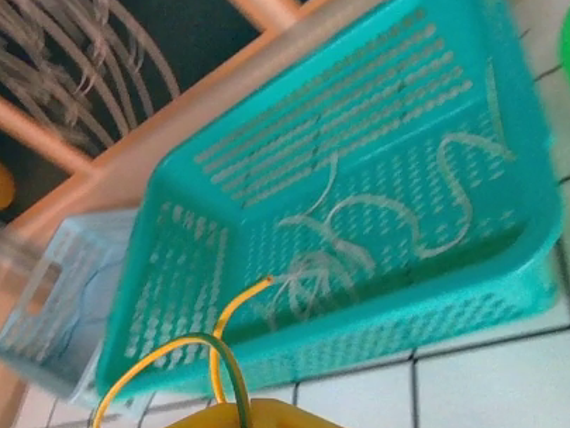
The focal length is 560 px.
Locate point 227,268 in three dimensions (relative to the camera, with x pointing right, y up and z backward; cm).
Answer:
(-5.7, -5.3, -54.4)

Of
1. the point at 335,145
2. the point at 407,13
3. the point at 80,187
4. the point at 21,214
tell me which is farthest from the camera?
the point at 21,214

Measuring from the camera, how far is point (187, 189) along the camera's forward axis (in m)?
0.555

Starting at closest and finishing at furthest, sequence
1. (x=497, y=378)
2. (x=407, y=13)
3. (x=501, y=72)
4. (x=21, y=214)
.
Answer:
1. (x=501, y=72)
2. (x=497, y=378)
3. (x=407, y=13)
4. (x=21, y=214)

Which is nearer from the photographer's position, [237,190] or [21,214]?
[237,190]

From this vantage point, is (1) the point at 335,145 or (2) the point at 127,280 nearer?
(2) the point at 127,280

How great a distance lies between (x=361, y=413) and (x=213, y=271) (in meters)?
0.213

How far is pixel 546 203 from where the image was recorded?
245 mm

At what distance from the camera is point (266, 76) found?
57.0 cm

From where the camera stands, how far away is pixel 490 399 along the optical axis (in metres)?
0.325

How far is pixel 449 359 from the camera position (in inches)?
13.96

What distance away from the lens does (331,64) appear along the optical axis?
45.5 cm

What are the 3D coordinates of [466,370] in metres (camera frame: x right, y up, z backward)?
(0.109, -0.095, -0.343)

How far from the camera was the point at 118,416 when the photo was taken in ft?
1.842

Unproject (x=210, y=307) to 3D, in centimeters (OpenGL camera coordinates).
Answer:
(-7.0, -8.7, -51.1)

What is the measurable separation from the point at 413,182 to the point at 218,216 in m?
0.206

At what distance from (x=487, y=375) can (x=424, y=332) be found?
43mm

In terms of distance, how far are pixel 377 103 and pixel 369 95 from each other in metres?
0.010

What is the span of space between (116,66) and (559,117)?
41.9cm

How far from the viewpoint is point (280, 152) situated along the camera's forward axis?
0.524 metres

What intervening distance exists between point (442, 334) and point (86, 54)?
448 mm

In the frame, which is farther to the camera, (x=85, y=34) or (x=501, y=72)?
(x=85, y=34)

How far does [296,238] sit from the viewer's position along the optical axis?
515 mm
